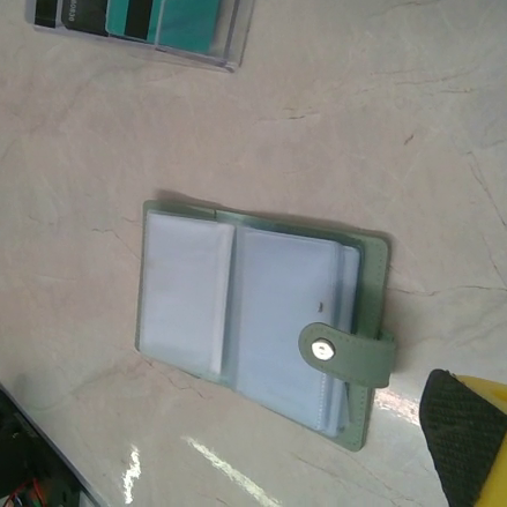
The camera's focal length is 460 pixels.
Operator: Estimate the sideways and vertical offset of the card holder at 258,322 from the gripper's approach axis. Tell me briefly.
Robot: Move the gripper 3.2 centimeters right and 7.8 centimeters down.
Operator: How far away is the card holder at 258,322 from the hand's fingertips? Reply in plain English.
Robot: Straight-line range from the fingertips to the card holder at 258,322: 15.3 centimeters.
